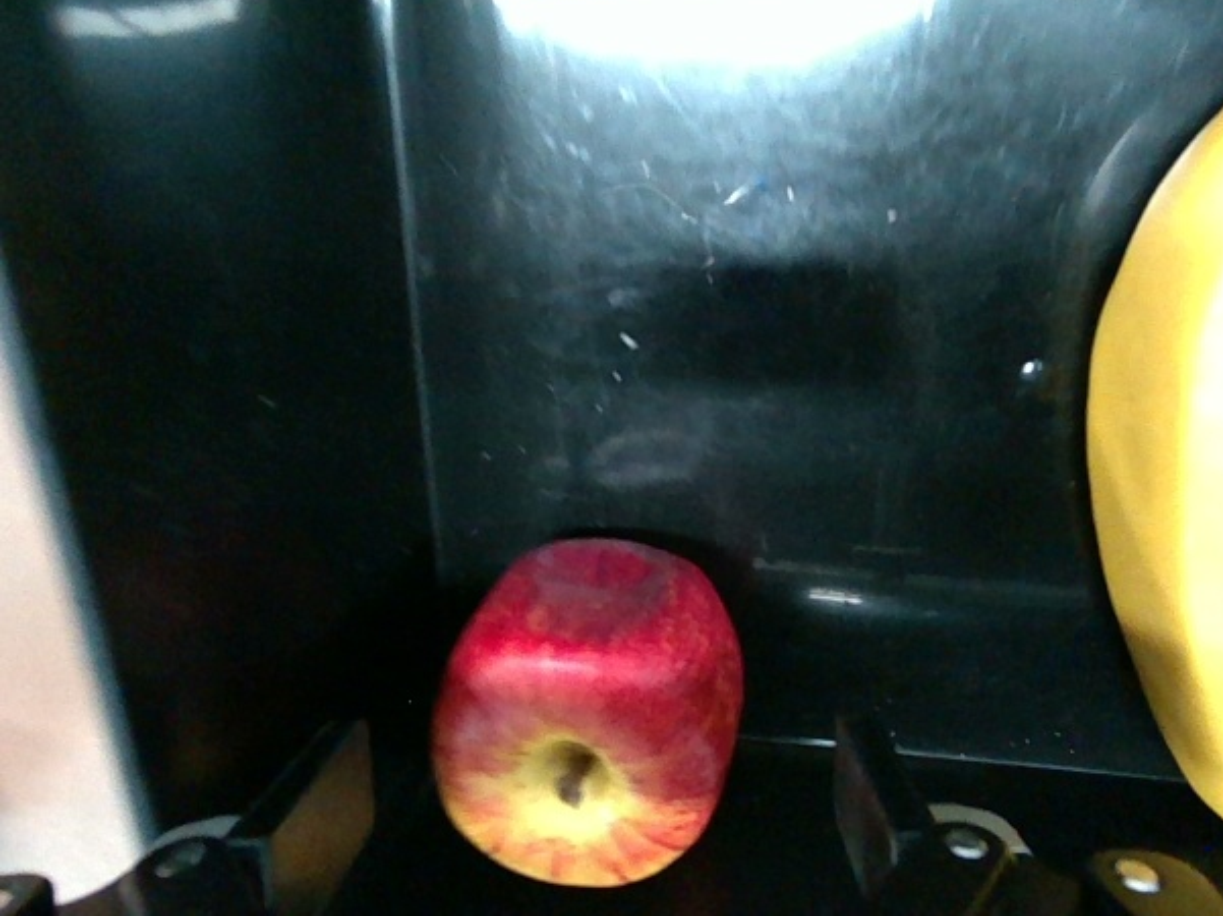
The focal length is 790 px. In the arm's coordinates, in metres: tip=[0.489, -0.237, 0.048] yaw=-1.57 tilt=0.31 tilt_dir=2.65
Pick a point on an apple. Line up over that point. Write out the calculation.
Apple: pixel (587, 737)
Spot straight below the gripper: (608, 734)
Offset right in the image: about -0.002 m
Offset up in the image: about 0.008 m
Image right, in the arm's axes = (cos(yaw), sin(yaw)) = (cos(-1.57), sin(-1.57)) = (0.001, -1.000)
Image up, in the arm's axes = (-sin(yaw), cos(yaw)) = (1.000, 0.001)
Move = offset right * image right + offset up * image up = -0.002 * (0.001, -1.000) + 0.008 * (1.000, 0.001) = (0.008, 0.002) m
Goal = tip + move = (0.489, -0.237) + (0.008, 0.002) = (0.497, -0.235) m
Length of the move = sqrt(0.008^2 + 0.002^2) = 0.008 m
Lined up before the move (within 0.02 m)? 0.008 < 0.02, so yes
